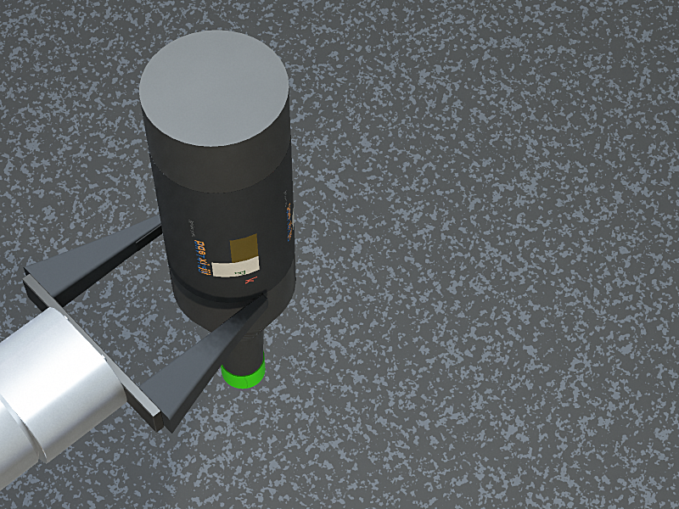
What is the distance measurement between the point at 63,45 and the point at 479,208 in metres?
0.61

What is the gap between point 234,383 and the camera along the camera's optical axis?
993 mm

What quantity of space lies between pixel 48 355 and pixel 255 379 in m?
0.21

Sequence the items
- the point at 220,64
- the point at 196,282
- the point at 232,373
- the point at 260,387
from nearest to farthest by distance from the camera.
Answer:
1. the point at 220,64
2. the point at 196,282
3. the point at 232,373
4. the point at 260,387

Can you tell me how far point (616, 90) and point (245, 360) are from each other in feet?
3.77

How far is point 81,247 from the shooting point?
87.0 centimetres

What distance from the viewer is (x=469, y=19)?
6.673ft

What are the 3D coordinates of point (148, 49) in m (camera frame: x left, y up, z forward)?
(0.261, 0.280, 2.026)

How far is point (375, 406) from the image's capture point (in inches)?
72.45

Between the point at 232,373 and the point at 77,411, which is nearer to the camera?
the point at 77,411

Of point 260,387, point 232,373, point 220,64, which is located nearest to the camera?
point 220,64

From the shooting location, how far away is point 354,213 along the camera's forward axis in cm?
193.4

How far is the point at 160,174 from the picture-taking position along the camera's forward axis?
776 millimetres

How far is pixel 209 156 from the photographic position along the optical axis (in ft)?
2.43

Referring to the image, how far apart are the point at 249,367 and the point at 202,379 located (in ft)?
0.50

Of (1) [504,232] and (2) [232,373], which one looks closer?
(2) [232,373]

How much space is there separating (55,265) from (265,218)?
0.14 metres

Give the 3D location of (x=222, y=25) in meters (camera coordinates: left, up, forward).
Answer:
(0.160, 0.315, 2.038)

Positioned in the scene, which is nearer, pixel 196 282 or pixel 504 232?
pixel 196 282

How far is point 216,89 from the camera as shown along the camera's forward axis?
75.2 cm

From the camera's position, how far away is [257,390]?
6.071 ft

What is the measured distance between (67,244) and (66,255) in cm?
107.6

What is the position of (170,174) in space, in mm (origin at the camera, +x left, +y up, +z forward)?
(87, 41, 766)
